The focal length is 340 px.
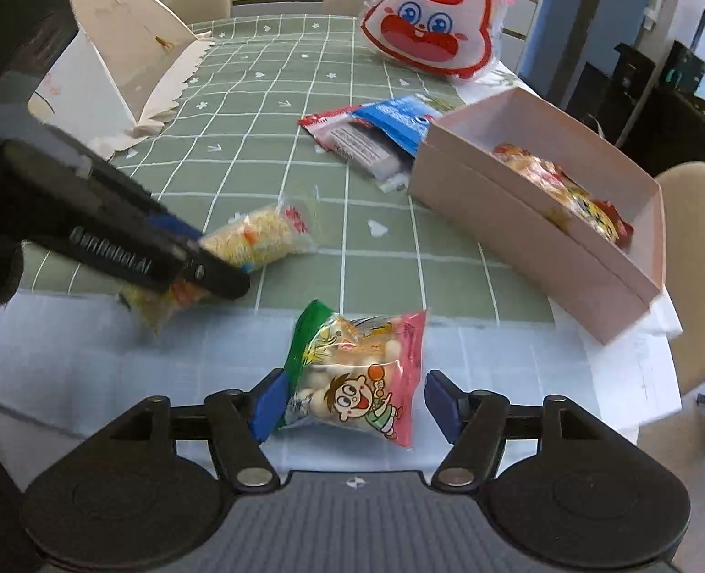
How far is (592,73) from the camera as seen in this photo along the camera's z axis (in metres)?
1.464

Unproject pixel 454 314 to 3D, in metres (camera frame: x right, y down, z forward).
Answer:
(0.063, 0.017, 0.205)

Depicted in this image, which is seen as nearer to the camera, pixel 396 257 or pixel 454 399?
pixel 454 399

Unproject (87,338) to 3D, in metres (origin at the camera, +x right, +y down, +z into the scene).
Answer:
(-0.169, 0.032, 0.168)

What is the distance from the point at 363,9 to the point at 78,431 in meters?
0.629

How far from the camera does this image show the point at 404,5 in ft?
1.212

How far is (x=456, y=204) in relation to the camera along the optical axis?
23.9cm

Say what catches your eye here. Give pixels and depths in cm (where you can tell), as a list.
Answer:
- beige chair (691,241)
- cartoon child (357,383): 13.1 cm
- opened white paper carton (107,77): 25.0 cm
- pink cardboard box (511,233): 21.7 cm
- big rabbit-face bag (429,26): 37.8 cm

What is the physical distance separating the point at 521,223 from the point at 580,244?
0.043 meters

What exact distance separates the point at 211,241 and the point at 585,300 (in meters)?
0.242

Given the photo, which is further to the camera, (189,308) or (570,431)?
(189,308)

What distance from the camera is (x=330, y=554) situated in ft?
0.119

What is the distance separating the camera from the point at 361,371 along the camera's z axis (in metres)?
0.133

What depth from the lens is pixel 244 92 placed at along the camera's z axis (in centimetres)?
35.7

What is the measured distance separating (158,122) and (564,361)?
44.0cm

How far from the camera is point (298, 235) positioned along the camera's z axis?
0.209m

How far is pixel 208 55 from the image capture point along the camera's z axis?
45.4cm

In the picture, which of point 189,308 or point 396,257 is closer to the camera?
point 189,308
